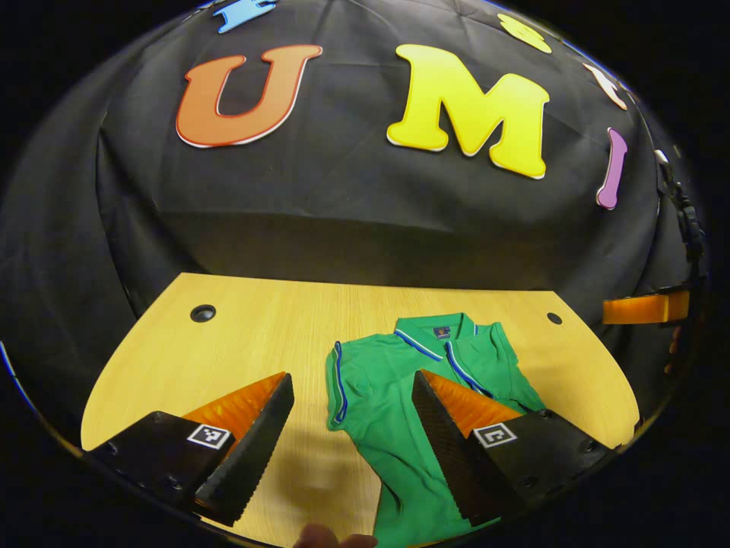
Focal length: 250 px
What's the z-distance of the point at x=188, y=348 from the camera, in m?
about 0.294 metres
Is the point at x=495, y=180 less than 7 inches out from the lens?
no
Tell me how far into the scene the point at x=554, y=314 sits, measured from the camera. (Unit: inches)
about 19.6 inches
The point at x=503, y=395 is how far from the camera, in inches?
about 11.2 inches
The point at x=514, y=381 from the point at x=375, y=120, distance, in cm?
about 54.4 centimetres
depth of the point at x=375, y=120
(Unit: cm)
about 33.9 centimetres
